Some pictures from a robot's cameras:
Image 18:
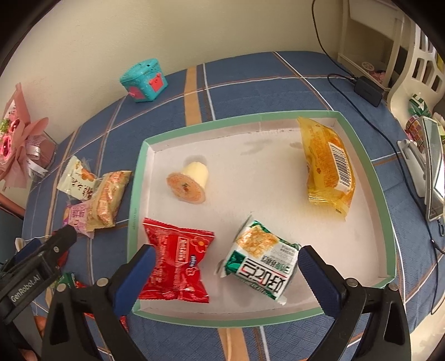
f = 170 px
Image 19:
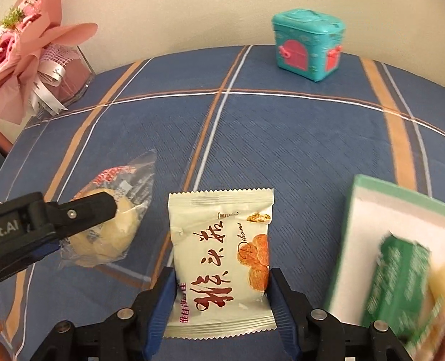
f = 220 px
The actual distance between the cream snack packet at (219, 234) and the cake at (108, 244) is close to 7.2cm.
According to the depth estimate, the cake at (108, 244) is 12.1cm from the camera.
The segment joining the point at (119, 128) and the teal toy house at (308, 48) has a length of 26.6cm.
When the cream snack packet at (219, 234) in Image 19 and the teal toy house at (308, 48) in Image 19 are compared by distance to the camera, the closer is the cream snack packet.
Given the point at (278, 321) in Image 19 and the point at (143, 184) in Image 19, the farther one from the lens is the point at (143, 184) in Image 19.
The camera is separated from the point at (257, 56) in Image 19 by 30.6cm.
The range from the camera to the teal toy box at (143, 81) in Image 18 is 26.5cm.
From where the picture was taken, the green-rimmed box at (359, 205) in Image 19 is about 15.7cm away.
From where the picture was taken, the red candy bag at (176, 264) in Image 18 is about 13.3cm away.
